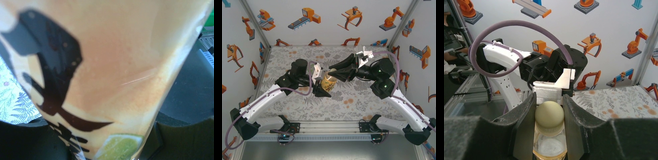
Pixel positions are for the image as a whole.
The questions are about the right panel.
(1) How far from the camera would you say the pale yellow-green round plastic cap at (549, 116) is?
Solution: 12.4 centimetres.
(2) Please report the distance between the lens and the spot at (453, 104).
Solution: 85.4 centimetres.
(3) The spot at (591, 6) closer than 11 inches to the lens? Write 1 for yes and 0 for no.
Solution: 0
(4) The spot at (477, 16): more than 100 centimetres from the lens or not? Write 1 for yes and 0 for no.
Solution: 0
